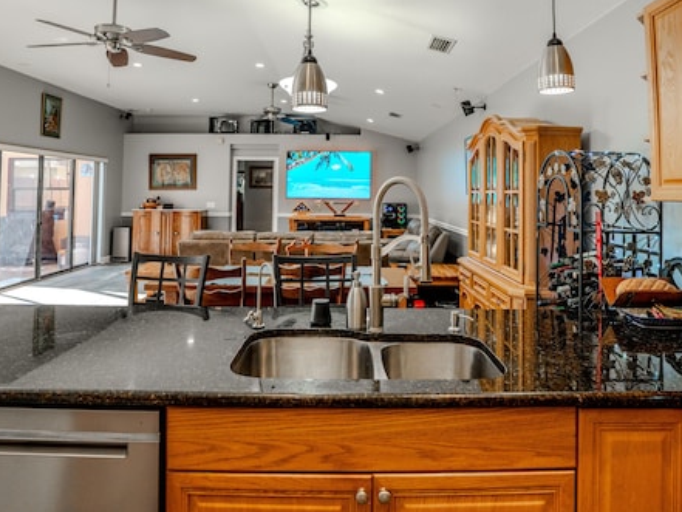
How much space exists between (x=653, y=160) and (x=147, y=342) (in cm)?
181

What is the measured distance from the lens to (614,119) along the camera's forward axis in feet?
9.72

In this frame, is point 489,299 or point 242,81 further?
point 242,81

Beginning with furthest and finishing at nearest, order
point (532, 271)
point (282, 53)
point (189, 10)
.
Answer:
1. point (282, 53)
2. point (189, 10)
3. point (532, 271)

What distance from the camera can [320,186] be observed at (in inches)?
394

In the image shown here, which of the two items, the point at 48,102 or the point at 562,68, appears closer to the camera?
the point at 562,68

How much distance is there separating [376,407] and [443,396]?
147 millimetres

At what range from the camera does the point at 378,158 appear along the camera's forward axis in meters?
10.1

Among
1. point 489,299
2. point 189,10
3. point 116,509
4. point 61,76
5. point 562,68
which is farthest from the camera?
point 61,76

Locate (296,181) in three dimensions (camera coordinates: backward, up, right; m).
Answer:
(-10.00, 1.41, -0.86)

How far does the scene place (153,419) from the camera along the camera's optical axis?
1141 millimetres

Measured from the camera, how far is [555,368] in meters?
1.36

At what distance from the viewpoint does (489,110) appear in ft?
17.5

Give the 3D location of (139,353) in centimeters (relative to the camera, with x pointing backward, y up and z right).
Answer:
(-145, -27, -56)

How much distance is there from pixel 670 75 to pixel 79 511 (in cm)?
213

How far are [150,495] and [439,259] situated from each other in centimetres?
587

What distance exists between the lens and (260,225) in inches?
415

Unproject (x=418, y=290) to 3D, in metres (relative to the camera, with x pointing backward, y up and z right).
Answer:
(-4.48, -0.29, 0.66)

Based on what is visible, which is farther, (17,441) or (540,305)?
(540,305)

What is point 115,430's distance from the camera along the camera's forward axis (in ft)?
3.73

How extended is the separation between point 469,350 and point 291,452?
76cm

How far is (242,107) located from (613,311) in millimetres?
8463

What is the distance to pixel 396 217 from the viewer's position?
9665mm
